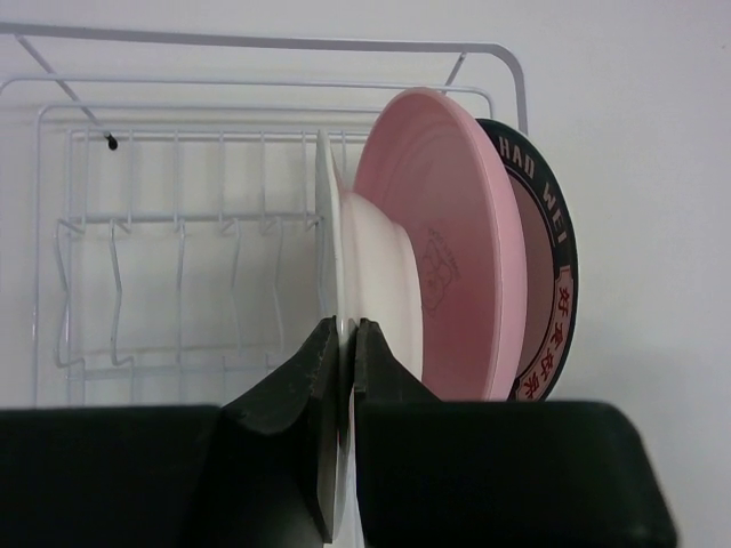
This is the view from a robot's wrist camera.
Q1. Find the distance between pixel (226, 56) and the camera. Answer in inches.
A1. 13.4 inches

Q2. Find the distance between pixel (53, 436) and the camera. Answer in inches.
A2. 1.3 inches

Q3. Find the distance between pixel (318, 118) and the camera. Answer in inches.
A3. 13.7 inches

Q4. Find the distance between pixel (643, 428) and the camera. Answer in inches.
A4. 14.8 inches

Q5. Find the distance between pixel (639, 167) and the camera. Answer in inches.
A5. 15.3 inches

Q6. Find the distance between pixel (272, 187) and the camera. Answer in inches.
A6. 13.4 inches

